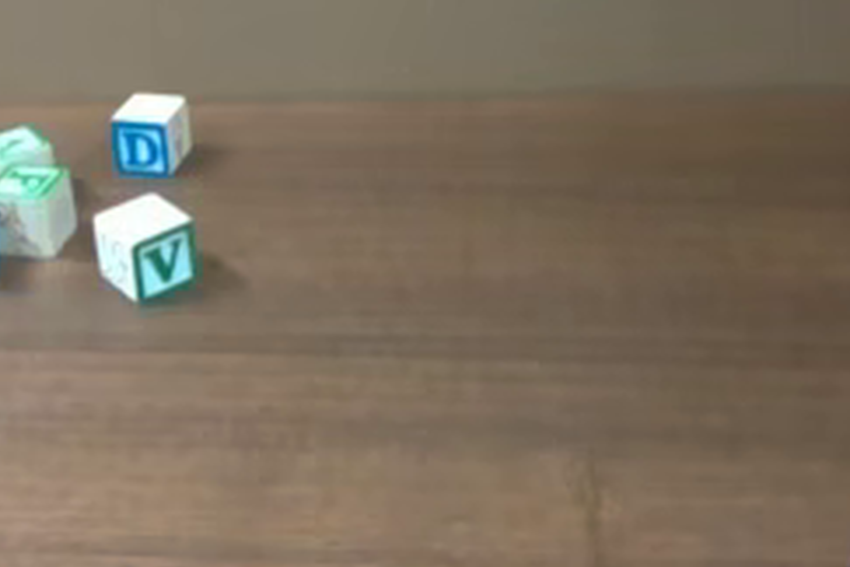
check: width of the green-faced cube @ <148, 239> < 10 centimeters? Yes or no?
yes
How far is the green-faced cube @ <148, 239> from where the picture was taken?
~45.2 centimeters
